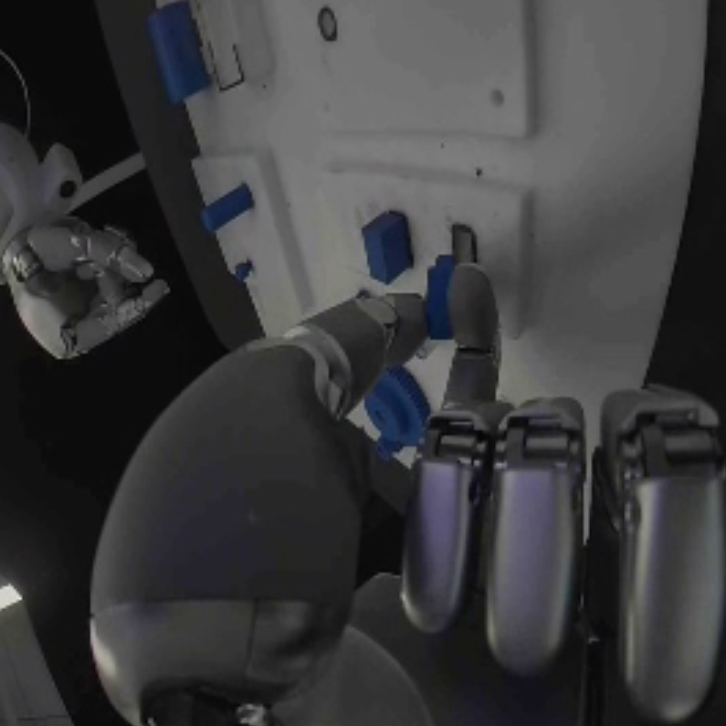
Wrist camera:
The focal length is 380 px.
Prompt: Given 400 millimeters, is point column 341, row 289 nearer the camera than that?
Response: Yes.

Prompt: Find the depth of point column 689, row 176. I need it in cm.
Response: Its depth is about 7.1 centimeters.

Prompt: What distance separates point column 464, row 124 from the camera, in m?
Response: I'd say 0.112 meters.

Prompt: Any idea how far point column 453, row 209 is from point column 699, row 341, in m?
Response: I'd say 0.097 meters.

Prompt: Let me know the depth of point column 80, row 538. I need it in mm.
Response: I'd estimate 977 millimeters.

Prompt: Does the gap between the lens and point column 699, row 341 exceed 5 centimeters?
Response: Yes.

